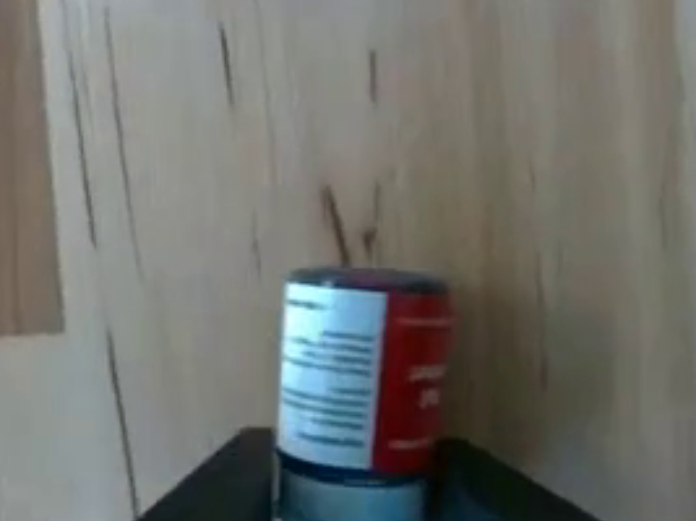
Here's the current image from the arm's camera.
The nearer to the camera, of the surface at (170,24) and the red food coloring bottle at (363,373), is the red food coloring bottle at (363,373).
The image puts the surface at (155,347) at a depth of 0.111 metres.
The estimated depth of the surface at (444,165) from the camera is 0.110 metres.
The 3D distance between the red food coloring bottle at (363,373) and the surface at (553,48) comes to 0.051 metres.
The distance separating the surface at (444,165) and the surface at (155,347) is roughly 0.045 metres.
